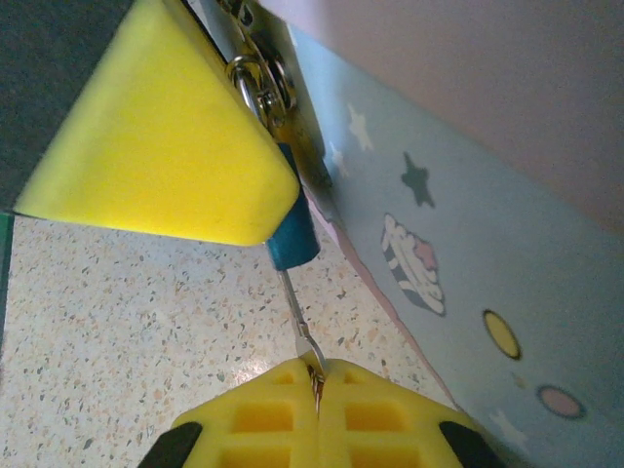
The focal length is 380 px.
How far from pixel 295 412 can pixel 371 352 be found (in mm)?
68

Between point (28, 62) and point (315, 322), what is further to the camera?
point (315, 322)

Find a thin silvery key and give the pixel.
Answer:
(299, 318)

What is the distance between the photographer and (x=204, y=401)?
0.150m

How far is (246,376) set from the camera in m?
0.146

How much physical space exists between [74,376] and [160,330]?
5.6 cm

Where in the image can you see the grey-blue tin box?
[459, 224]

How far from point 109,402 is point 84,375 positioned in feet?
0.084

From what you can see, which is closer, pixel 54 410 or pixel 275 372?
pixel 275 372

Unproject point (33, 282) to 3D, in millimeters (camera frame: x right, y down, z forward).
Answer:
(-182, 29, 245)

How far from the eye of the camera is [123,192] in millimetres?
55

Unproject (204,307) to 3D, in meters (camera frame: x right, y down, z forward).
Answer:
(-0.049, 0.031, 0.172)

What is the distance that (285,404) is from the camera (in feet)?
0.236

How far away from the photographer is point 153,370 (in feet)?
0.553

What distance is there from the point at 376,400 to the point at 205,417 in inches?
1.24

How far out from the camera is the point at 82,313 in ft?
0.684

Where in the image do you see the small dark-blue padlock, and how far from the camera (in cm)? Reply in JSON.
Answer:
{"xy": [292, 239], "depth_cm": 7.3}

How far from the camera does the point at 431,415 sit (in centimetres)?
6.5

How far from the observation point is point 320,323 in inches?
5.66
